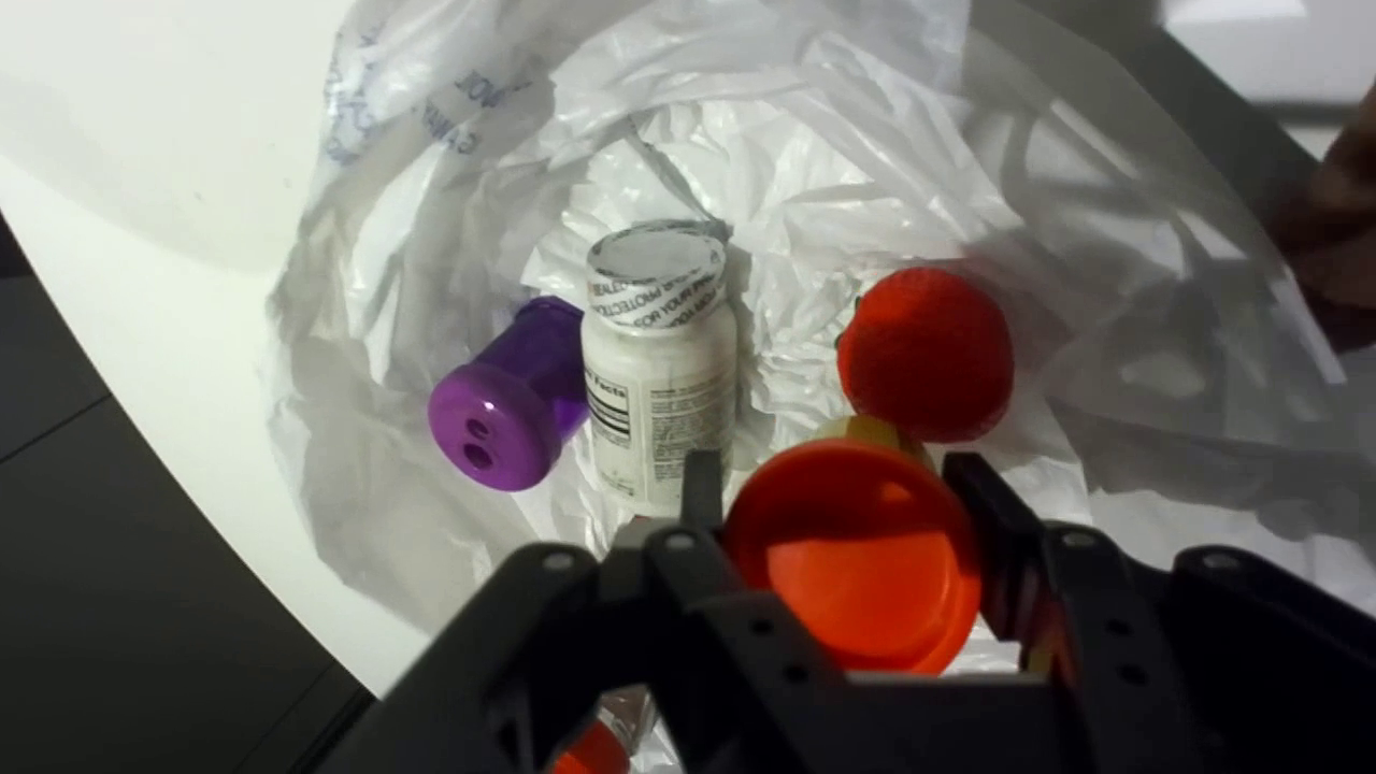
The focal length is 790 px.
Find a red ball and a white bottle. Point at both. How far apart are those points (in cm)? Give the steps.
Red ball: pixel (930, 355), depth ≈ 18.0 cm
White bottle: pixel (661, 399), depth ≈ 22.3 cm
Gap across the image ≈ 6.4 cm
Depth gap = 22.3 - 18.0 = 4.3 cm
Total distance = sqrt(gap across the image^2 + depth gap^2) = sqrt(6.4^2 + 4.3^2) = 7.7 cm
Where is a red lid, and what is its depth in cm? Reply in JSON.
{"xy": [860, 560], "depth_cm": 14.8}
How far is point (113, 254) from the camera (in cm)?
39.8
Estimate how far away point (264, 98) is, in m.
0.29
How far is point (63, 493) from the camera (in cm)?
185.4
